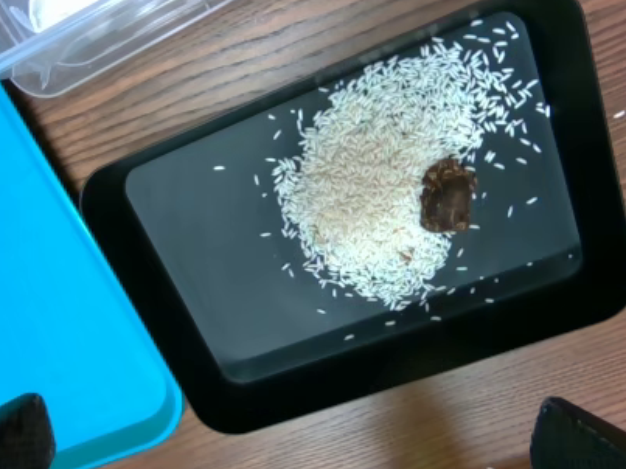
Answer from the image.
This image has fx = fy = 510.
### How long would the black tray be if I held it up to a ruler?
(1) 283 millimetres
(2) 1242 millimetres
(3) 758 millimetres
(4) 463 millimetres
(1)

### In this image, is the black tray narrower than 120 millimetres?
(1) Yes
(2) No
(2)

### What's the distance to the black tray from the camera position?
(1) 349 millimetres
(2) 2437 millimetres
(3) 667 millimetres
(4) 1275 millimetres
(1)

